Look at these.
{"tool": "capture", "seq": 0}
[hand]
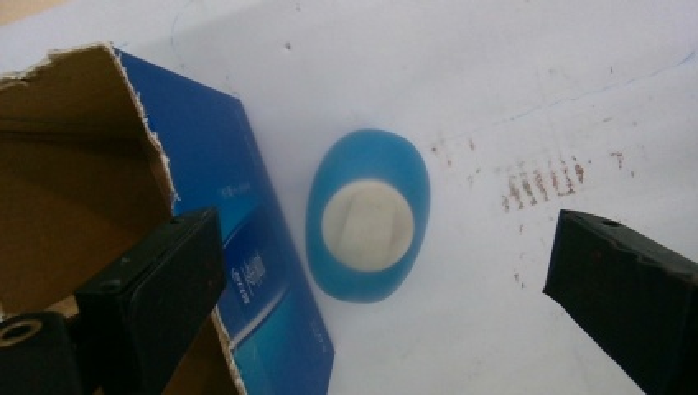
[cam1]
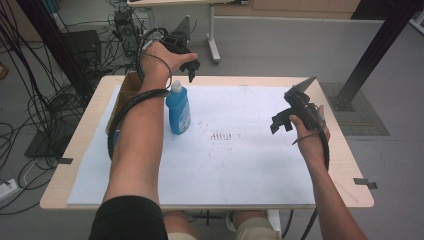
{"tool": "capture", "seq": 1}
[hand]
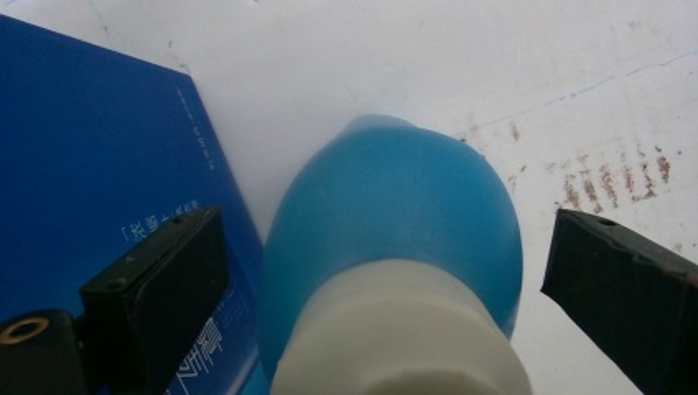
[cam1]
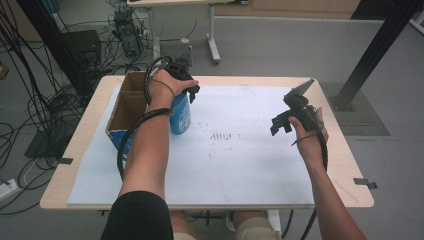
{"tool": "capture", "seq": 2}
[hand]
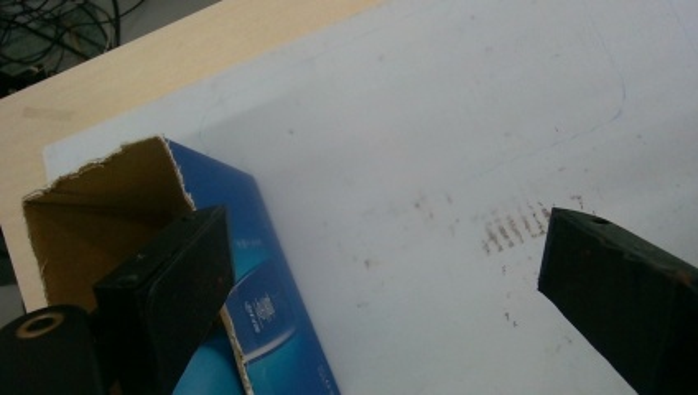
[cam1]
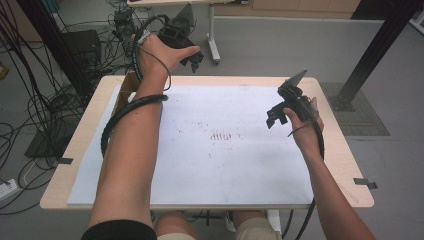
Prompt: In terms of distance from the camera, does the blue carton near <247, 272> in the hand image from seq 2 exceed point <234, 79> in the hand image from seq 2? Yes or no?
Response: no

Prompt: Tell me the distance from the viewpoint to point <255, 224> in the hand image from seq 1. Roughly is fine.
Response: 237 millimetres

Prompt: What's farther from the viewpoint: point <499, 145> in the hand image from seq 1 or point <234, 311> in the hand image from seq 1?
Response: point <499, 145> in the hand image from seq 1

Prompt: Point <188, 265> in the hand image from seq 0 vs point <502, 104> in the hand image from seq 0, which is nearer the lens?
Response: point <188, 265> in the hand image from seq 0

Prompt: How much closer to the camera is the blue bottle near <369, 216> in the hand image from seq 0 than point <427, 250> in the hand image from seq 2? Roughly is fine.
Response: 227 millimetres

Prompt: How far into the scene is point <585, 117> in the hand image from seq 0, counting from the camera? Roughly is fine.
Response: 297 millimetres

